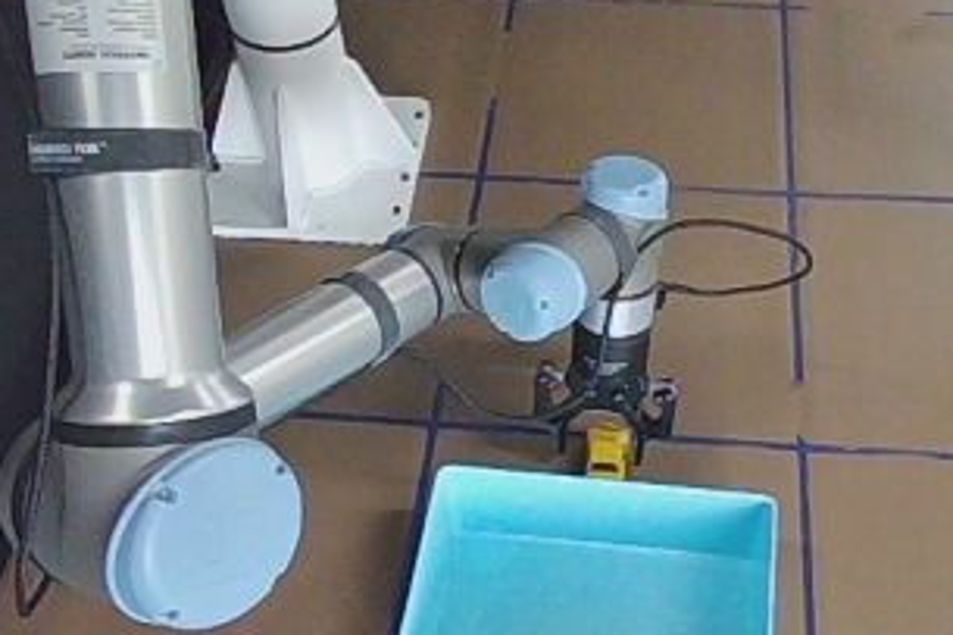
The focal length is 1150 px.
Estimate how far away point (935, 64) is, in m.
1.628
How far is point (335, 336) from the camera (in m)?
0.909
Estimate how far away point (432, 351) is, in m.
1.311
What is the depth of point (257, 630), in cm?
111.0
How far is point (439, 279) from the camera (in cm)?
98.6
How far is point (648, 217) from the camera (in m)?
0.983
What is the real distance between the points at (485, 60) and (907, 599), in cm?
97.1
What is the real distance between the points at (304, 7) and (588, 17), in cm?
56.4
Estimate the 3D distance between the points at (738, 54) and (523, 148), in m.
0.361
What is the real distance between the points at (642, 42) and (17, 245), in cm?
120.4
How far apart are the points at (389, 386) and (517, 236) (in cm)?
38.1
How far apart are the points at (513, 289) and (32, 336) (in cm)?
38.2
